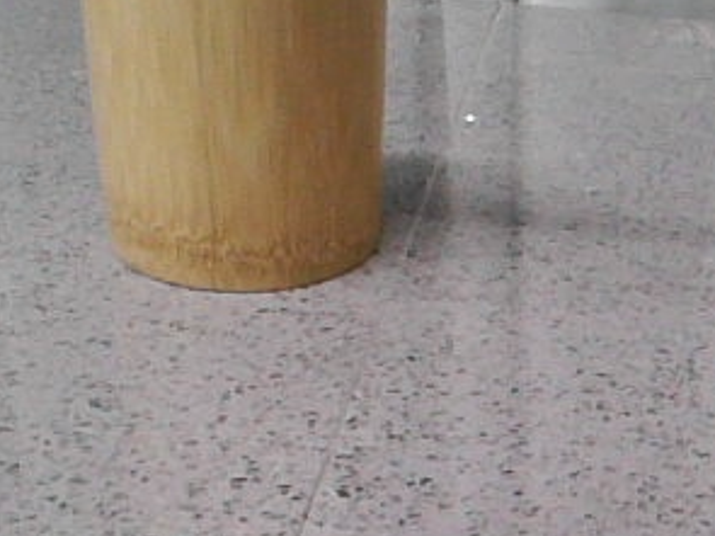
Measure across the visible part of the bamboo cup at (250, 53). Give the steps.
Physical size ~ 7.4 cm
Edges: (90, 53), (381, 53)
Apparent size = 381 - 90 = 291 px
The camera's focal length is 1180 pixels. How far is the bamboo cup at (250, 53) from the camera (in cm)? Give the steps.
Distance from the camera = focal length * physical size / apparent size = 1180 * 7.4 / 291 = 30.0 cm
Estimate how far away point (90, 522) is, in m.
0.237
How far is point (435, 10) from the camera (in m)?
0.616
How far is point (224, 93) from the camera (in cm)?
29.7
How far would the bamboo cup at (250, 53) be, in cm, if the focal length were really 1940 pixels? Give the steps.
Distance from the camera = focal length * physical size / apparent size = 1940 * 7.4 / 291 = 49.3 cm
